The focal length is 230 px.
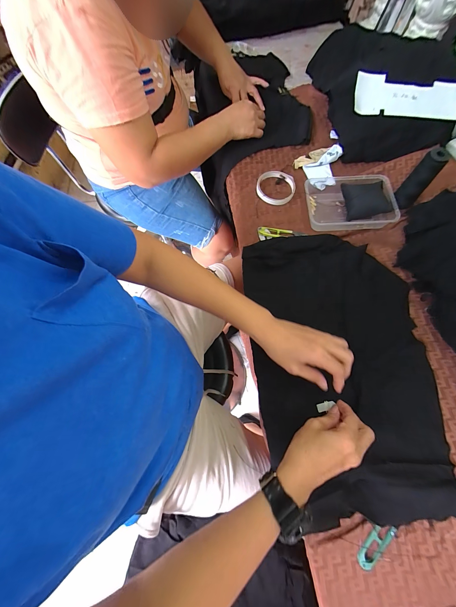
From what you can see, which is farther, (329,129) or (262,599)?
(329,129)

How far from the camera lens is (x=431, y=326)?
1.372 feet

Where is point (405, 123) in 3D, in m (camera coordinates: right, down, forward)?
(0.394, -0.400, 0.480)

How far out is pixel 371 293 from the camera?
423mm

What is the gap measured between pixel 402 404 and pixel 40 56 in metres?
0.820

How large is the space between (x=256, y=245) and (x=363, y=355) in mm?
278

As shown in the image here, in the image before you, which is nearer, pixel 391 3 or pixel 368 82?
pixel 368 82

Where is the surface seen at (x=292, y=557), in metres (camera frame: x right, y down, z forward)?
(0.125, 0.480, 0.457)

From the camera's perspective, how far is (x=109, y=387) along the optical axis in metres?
0.236

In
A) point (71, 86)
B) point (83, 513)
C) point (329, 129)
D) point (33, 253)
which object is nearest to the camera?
point (83, 513)

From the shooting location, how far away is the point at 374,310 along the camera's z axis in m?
0.413

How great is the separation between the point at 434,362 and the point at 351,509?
27.5cm

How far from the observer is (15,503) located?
0.521 feet

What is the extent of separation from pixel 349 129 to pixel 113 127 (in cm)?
50.0

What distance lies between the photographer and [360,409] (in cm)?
38.7

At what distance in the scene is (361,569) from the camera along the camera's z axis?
333 mm

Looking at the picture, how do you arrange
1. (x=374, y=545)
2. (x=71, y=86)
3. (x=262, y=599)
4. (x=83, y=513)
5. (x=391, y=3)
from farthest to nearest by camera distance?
(x=391, y=3)
(x=262, y=599)
(x=71, y=86)
(x=374, y=545)
(x=83, y=513)

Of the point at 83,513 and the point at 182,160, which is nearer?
the point at 83,513

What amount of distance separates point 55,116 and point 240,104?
1.344ft

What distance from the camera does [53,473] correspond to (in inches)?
7.09

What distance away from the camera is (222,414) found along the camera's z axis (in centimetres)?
52.9

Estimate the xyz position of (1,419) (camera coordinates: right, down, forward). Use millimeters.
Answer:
(-141, 72, 155)

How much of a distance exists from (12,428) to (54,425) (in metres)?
0.029
